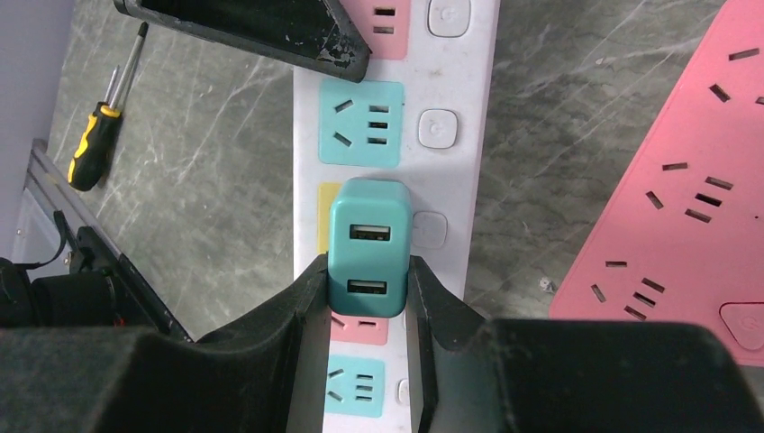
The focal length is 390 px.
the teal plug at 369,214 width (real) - 2.7 cm.
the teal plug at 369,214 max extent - 4.9 cm.
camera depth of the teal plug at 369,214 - 12.7 cm.
